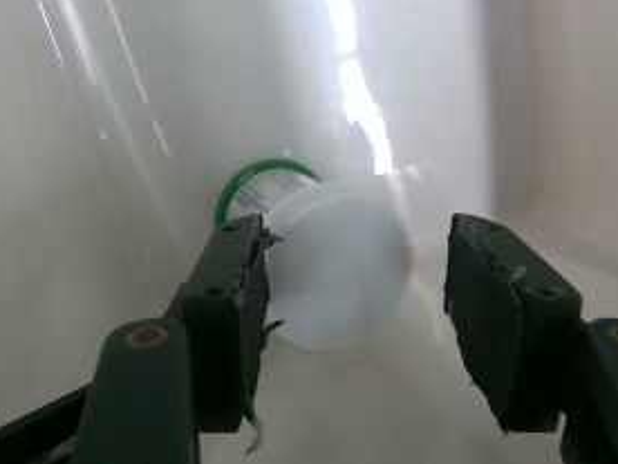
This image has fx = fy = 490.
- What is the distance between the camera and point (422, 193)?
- Point (422, 193) is at a depth of 17.2 centimeters.
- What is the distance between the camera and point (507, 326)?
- Point (507, 326) is at a depth of 7.7 centimeters.
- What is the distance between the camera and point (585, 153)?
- Point (585, 153) is at a depth of 16.7 centimeters.
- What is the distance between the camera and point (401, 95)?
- Point (401, 95) is at a depth of 16.1 centimeters.
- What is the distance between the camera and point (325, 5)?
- Point (325, 5) is at a depth of 15.0 centimeters.
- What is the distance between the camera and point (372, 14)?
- Point (372, 14) is at a depth of 15.2 centimeters.
